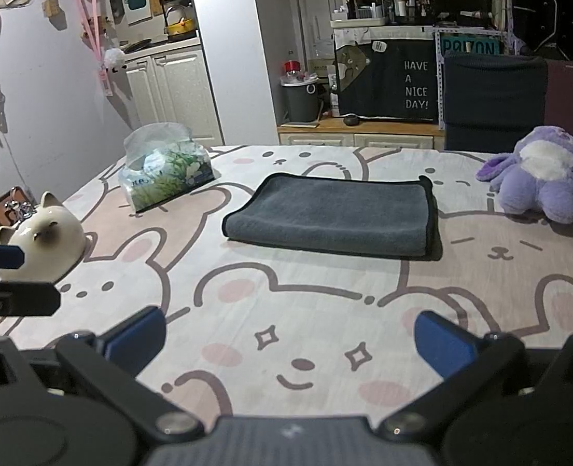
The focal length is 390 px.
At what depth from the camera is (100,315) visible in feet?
1.564

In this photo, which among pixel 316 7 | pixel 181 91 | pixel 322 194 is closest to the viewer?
pixel 322 194

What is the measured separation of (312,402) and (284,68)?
2.430 metres

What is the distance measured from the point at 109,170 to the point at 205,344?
69.8 cm

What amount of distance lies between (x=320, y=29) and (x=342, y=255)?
241.0cm

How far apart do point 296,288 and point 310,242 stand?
0.256ft

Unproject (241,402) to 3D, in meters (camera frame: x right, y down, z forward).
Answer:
(-0.043, 0.164, 0.346)

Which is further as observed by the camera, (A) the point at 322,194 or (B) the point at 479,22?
(B) the point at 479,22

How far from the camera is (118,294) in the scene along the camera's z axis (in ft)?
1.677

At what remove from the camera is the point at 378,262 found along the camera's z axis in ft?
1.604

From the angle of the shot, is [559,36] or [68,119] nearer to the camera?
[68,119]

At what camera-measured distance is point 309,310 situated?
439 millimetres

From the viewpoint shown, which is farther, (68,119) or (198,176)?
(68,119)

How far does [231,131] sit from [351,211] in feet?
7.245

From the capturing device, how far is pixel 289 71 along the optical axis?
93.76 inches

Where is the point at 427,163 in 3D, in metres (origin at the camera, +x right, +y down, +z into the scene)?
(0.267, -0.131, 0.690)

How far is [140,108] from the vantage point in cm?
279.5

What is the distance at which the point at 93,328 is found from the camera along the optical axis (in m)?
0.457

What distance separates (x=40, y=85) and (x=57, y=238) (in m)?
0.749

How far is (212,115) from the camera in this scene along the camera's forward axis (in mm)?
2621

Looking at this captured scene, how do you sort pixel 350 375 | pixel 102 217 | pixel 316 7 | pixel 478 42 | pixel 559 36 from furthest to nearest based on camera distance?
pixel 316 7
pixel 478 42
pixel 559 36
pixel 102 217
pixel 350 375

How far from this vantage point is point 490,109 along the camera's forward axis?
3.777ft

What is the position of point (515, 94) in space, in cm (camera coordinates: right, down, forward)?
(78.3, -47.2, 109.1)
